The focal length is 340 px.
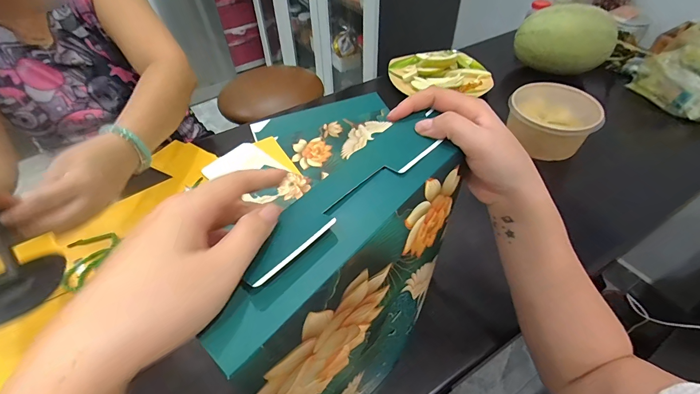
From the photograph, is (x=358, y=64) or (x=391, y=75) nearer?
(x=391, y=75)

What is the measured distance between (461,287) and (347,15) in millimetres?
1323

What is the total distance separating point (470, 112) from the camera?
0.286 m

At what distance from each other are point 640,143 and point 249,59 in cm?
200.0

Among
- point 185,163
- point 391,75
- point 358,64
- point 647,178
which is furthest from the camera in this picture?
point 358,64

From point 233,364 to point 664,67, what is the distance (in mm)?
904

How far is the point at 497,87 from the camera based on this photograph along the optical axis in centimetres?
82.5

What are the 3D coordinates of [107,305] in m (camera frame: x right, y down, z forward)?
(-0.097, 0.044, 0.136)

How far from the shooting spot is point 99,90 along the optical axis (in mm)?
676

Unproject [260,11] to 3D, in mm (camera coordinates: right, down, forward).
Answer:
(-515, -1068, 1958)

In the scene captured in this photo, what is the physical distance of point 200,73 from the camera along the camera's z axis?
2577 mm

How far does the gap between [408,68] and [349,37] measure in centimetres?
72.0

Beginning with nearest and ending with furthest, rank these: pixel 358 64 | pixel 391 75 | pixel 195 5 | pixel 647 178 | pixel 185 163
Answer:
pixel 185 163
pixel 391 75
pixel 647 178
pixel 358 64
pixel 195 5

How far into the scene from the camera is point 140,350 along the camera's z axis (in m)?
0.142

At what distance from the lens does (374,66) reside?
124.6cm

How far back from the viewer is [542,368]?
1.180 ft

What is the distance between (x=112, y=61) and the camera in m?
0.651

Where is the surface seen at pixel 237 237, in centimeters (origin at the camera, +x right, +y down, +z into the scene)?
(-6.0, 2.2, 18.2)

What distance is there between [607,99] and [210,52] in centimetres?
245.7

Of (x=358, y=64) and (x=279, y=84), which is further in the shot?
(x=358, y=64)

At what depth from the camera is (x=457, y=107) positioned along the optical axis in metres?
0.288

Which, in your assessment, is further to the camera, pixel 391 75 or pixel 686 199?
pixel 686 199

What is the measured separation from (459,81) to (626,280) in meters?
0.980
